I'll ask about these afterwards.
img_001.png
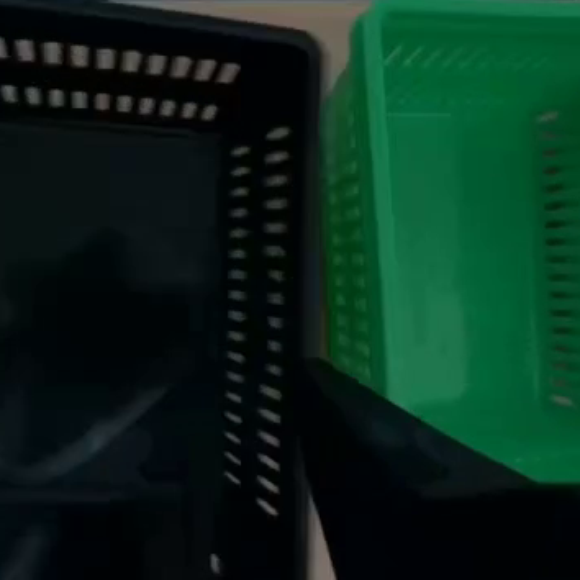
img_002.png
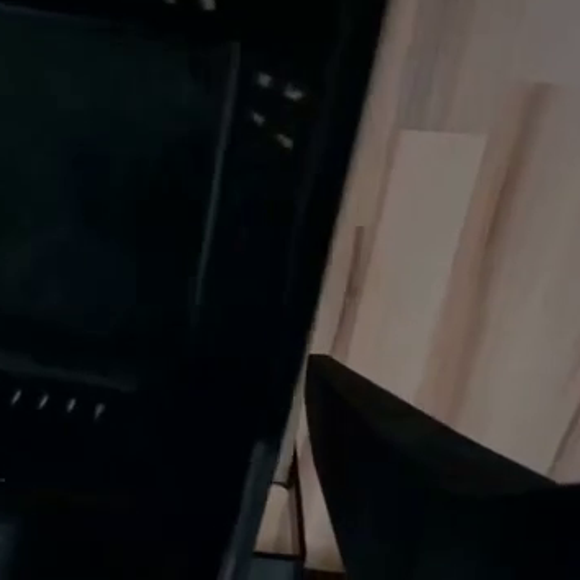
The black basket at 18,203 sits 20.9 cm from the camera.
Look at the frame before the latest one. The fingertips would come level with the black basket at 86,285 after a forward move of 14.6 cm.
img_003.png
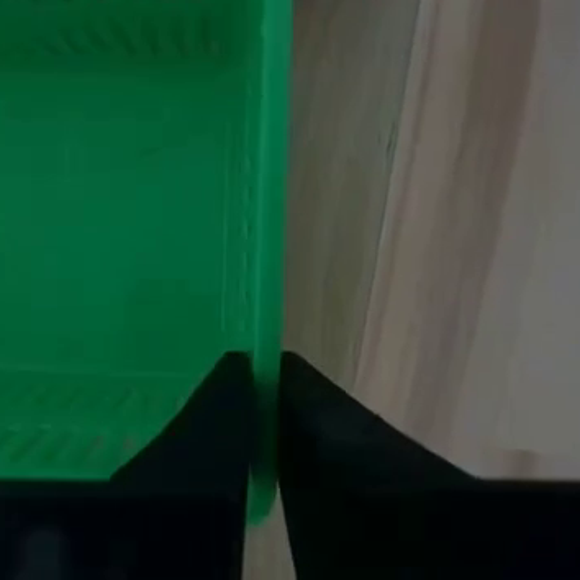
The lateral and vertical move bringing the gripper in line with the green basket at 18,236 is 9.2 cm left and 0.2 cm up.
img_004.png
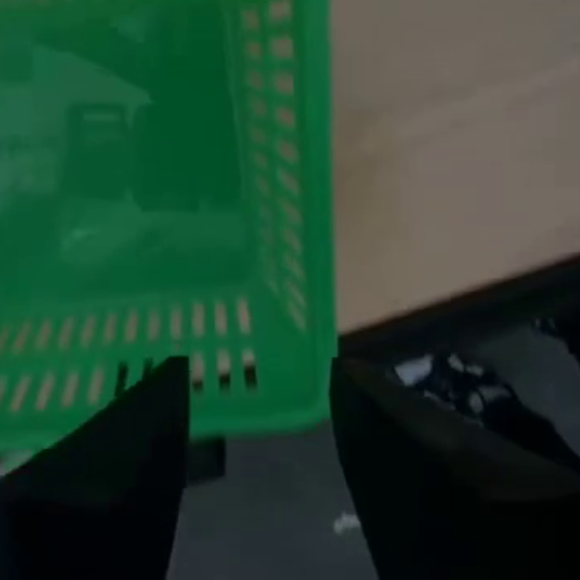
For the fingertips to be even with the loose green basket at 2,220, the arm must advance 7.2 cm.
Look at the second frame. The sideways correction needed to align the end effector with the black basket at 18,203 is 9.0 cm left.
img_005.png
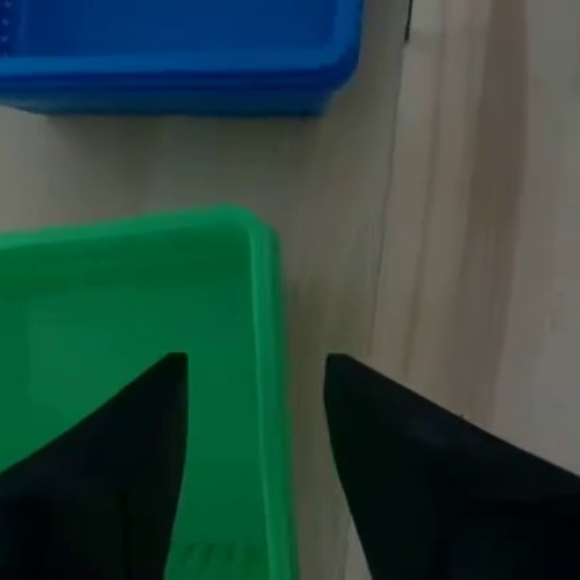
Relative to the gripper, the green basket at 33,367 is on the left.
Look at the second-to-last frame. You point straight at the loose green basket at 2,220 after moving 8.0 cm left and 1.8 cm up.
